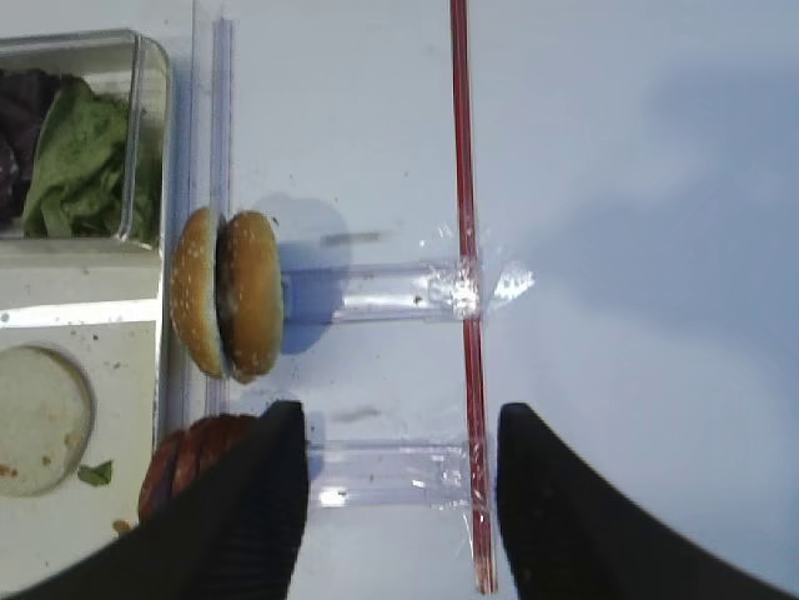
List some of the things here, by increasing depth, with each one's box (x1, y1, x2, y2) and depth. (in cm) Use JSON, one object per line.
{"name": "sesame burger bun", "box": [170, 208, 226, 379], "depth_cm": 30.8}
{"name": "sesame burger bun", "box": [216, 211, 283, 384], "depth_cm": 31.6}
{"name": "green lettuce leaf", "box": [22, 78, 160, 241], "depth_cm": 38.3}
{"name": "round white tortilla", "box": [0, 346, 92, 496], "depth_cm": 39.3}
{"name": "green lettuce leaf", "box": [77, 460, 114, 486], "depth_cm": 39.3}
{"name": "clear plastic container", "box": [0, 30, 171, 254], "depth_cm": 43.5}

